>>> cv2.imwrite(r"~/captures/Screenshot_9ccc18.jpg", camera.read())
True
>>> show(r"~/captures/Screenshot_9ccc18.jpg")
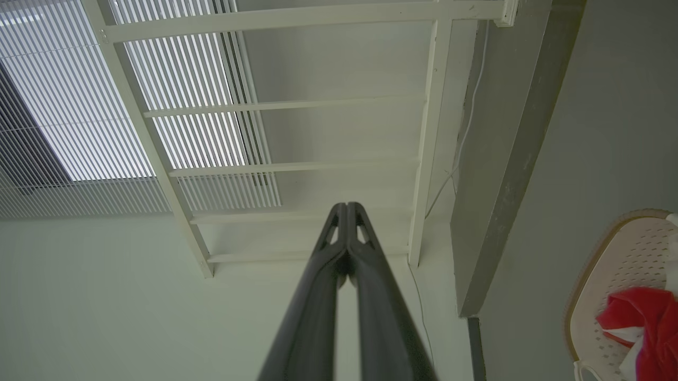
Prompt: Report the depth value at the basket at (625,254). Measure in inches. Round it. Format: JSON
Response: {"estimate_in": 13}

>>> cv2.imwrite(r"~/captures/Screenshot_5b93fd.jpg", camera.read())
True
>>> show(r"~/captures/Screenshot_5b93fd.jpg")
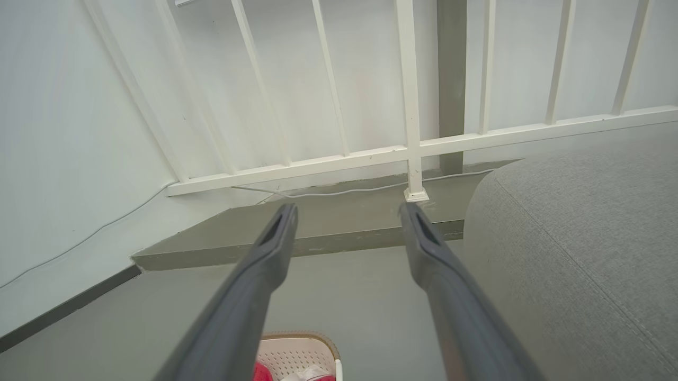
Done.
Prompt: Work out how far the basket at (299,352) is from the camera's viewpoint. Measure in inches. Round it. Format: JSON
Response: {"estimate_in": 18}

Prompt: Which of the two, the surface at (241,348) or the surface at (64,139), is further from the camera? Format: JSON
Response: {"estimate": "surface at (64,139)"}

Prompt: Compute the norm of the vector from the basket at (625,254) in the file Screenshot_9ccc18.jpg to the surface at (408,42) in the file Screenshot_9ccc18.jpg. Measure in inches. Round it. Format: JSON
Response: {"estimate_in": 31}

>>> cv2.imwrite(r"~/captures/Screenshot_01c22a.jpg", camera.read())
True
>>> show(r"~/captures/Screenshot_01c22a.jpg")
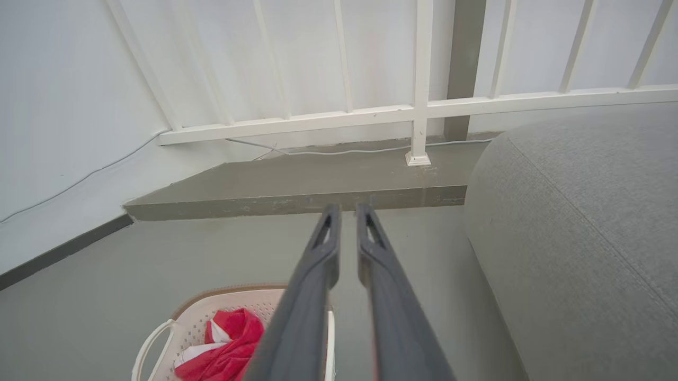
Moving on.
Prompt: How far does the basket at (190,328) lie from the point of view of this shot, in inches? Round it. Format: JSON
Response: {"estimate_in": 18}

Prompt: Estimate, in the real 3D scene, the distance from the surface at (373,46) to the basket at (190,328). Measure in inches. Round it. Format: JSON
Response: {"estimate_in": 36}

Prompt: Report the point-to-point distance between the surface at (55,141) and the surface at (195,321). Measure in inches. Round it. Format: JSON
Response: {"estimate_in": 28}

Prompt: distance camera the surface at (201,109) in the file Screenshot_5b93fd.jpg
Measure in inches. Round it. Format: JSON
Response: {"estimate_in": 30}

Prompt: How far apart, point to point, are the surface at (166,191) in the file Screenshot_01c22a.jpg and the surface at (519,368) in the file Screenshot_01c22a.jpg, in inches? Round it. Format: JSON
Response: {"estimate_in": 43}

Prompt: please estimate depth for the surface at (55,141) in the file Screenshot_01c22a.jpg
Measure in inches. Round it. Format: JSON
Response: {"estimate_in": 28}

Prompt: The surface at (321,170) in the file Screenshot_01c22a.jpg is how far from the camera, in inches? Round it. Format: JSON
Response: {"estimate_in": 35}

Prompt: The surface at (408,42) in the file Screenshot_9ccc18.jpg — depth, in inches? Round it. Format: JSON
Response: {"estimate_in": 34}

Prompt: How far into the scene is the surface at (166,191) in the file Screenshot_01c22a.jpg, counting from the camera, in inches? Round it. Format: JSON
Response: {"estimate_in": 36}

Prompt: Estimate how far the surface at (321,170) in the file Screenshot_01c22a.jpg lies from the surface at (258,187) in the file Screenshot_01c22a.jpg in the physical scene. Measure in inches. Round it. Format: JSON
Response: {"estimate_in": 8}

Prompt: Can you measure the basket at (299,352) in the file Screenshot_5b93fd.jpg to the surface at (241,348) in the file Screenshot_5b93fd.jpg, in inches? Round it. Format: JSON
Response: {"estimate_in": 19}

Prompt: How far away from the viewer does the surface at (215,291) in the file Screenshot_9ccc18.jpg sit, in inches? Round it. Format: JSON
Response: {"estimate_in": 43}

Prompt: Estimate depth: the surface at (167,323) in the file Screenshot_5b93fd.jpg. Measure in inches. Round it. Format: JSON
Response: {"estimate_in": 28}

